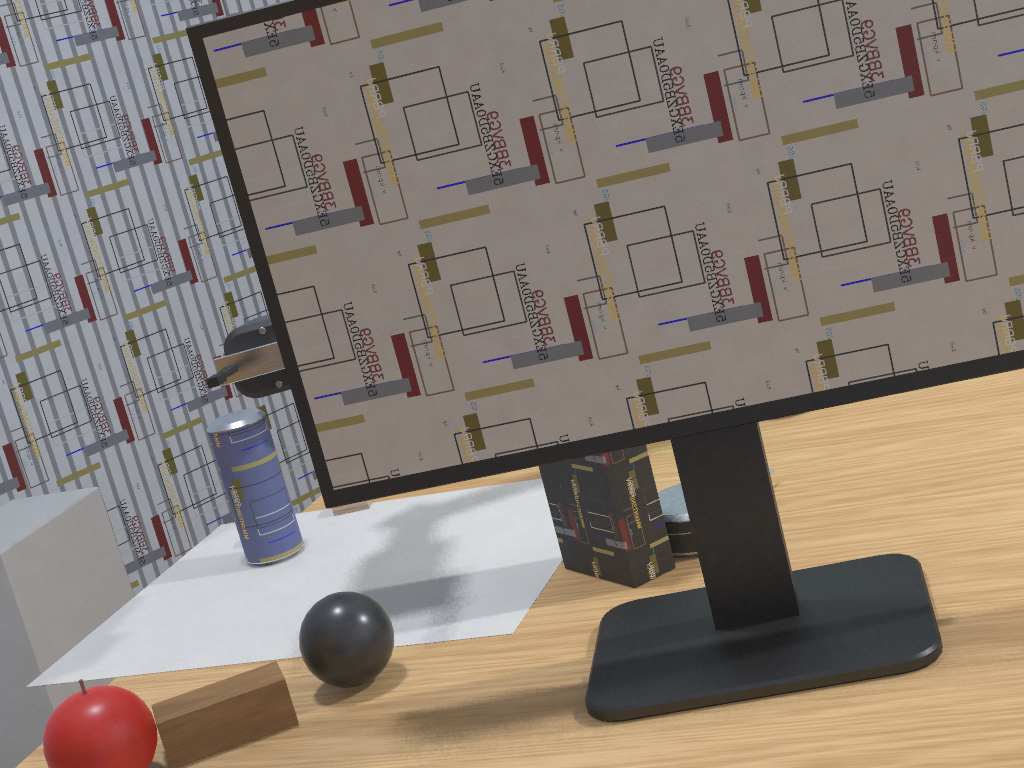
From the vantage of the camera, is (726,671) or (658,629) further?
(658,629)

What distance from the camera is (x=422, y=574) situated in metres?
1.369

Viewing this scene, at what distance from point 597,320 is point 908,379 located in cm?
19.3

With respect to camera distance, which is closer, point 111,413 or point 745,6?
point 745,6

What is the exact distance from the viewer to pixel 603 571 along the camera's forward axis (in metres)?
1.251

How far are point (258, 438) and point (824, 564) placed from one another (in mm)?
536

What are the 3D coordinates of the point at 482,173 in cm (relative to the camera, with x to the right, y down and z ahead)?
(-1.8, -12.8, 102.0)

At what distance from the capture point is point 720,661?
41.08 inches

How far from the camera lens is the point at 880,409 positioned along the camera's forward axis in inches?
58.60

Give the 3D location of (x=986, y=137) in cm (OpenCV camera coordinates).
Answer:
(27.6, -14.3, 97.5)

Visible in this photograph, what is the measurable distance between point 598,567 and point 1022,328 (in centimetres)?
38.8

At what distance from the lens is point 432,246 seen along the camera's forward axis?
1036mm

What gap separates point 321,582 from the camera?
1.413 meters

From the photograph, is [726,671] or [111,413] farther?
[111,413]

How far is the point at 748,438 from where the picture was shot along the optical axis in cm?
105.3

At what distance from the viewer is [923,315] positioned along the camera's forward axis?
100.8cm

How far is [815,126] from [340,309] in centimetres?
31.3
